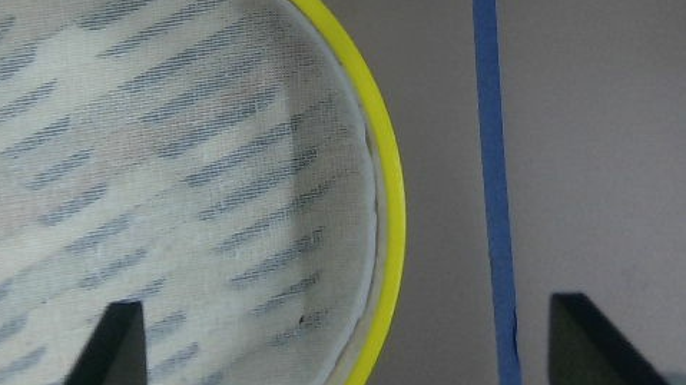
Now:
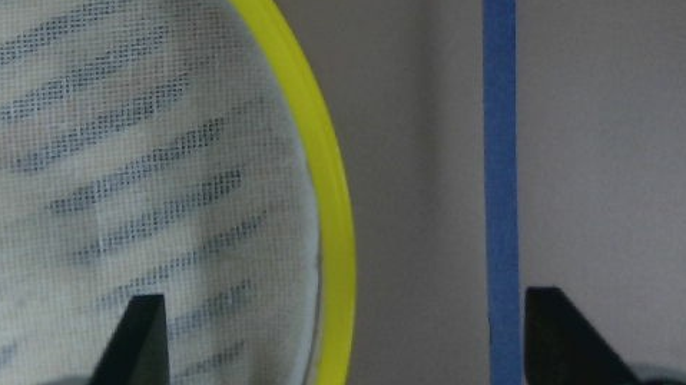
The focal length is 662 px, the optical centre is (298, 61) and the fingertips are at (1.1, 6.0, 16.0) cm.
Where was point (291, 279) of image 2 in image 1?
[354, 223]
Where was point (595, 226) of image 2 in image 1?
[561, 185]
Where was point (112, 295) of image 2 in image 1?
[231, 240]
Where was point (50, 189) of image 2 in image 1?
[187, 168]
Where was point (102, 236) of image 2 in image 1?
[223, 199]
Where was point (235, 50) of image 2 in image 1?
[312, 67]
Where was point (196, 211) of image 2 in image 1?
[287, 178]
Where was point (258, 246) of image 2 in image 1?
[330, 202]
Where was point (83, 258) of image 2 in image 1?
[210, 215]
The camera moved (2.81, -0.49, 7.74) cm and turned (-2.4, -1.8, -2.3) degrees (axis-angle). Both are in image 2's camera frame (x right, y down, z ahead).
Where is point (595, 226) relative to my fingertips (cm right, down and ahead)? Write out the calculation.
In image 1: (561, 185)
Lens distortion: small
Without the rotation = (561, 185) rotated by (2.4, 1.8, 2.3) degrees = (579, 169)
Shift in y = 169 − 226 = -57 px
Pixels from centre = 169 − 61 = 108 px
Depth = (focal length × move down − pixels from centre × move ahead) / shift = (662 × (-0.49) − 108 × 7.74) / (-57) = (-324.38 − 835.92) / (-57) = -1160.3 / (-57) = 20.4 cm
Right of the camera = (x − centre x) × depth / focal length = (595 − 298) × 20.4 / 662 = 9.2 cm
Down from the camera = (y − centre y) × depth / focal length = (226 − 61) × 20.4 / 662 = 5.1 cm
From the fingertips = (right, down, depth) − fingertips = (9.2, 5.1, 20.4) − (1.1, 6.0, 16.0) = (8.1, -0.9, 4.4) cm
If I closed now, would that point be between the fingertips? no
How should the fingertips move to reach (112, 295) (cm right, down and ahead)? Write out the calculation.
In image 1: (231, 240)
Lens distortion: small
Without the rotation = (231, 240) rotated by (2.4, 1.8, 2.3) degrees = (246, 208)
Shift in x = 246 − 112 = 134 px
Pixels from centre = 246 − 298 = -52 px
Depth = (focal length × move right − pixels from centre × move ahead) / shift = (662 × 2.81 − (-52) × 7.74) / 134 = (1860.22 − (-402.48)) / 134 = 2262.7 / 134 = 16.9 cm
Right of the camera = (x − centre x) × depth / focal length = (112 − 298) × 16.9 / 662 = -4.7 cm
Down from the camera = (y − centre y) × depth / focal length = (295 − 61) × 16.9 / 662 = 6.0 cm
From the fingertips = (right, down, depth) − fingertips = (-4.7, 6.0, 16.9) − (1.1, 6.0, 16.0) = (-5.8, 0.0, 0.9) cm
If I closed now, would that point be between the fingertips? no
